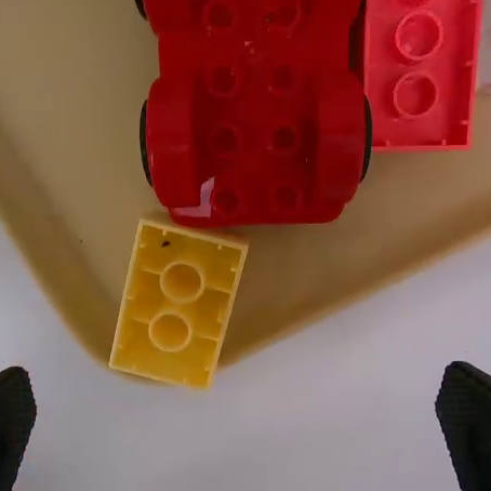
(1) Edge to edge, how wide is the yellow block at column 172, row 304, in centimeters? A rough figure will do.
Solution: About 3 cm
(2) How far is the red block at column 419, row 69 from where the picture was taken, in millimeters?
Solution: About 115 mm
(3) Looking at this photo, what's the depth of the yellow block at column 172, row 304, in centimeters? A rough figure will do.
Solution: About 13 cm
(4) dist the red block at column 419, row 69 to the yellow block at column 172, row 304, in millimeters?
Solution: About 98 mm
